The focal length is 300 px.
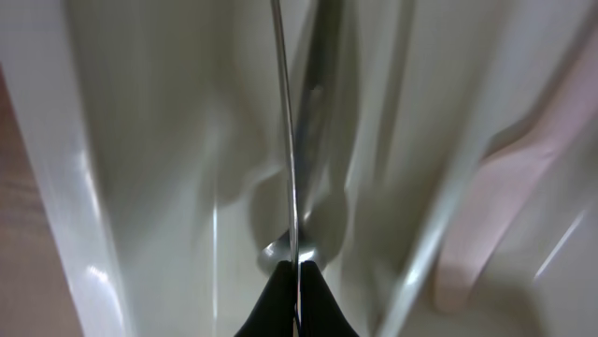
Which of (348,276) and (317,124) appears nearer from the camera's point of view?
(317,124)

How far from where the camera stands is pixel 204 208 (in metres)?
0.127

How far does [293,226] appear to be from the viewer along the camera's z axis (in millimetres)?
124

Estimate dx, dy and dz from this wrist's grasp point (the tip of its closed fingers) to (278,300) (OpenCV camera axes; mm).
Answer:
(-4, -4, -27)

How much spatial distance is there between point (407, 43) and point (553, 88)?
46 mm

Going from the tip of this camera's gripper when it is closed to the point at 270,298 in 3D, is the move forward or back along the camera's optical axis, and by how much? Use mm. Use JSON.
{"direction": "back", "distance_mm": 26}

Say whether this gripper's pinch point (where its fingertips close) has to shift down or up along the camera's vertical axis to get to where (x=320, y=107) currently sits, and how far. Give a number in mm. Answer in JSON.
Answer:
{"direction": "up", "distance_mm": 54}

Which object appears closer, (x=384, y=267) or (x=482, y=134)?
(x=482, y=134)

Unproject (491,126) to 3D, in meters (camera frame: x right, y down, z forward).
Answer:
(0.061, -0.014, 0.096)

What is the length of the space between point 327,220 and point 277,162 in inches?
1.22

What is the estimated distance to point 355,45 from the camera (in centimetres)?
9.1

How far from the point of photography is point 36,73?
0.369ft

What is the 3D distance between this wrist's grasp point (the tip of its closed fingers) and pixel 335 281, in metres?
0.046

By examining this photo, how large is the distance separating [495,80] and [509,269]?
0.254 ft

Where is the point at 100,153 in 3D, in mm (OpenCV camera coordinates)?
(-82, -7, 123)

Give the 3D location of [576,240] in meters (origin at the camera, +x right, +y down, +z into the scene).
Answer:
(0.099, 0.025, 0.107)

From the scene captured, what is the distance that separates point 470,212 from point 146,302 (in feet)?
0.526

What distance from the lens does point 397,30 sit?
0.286 feet

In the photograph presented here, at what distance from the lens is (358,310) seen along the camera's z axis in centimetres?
14.0

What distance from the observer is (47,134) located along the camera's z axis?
0.124m

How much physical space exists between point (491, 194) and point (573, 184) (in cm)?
2.6

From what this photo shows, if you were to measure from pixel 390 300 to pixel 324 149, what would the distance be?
77mm

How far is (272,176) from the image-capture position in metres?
0.115

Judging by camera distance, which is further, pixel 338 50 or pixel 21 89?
pixel 21 89

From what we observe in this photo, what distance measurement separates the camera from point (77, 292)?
16.8 cm
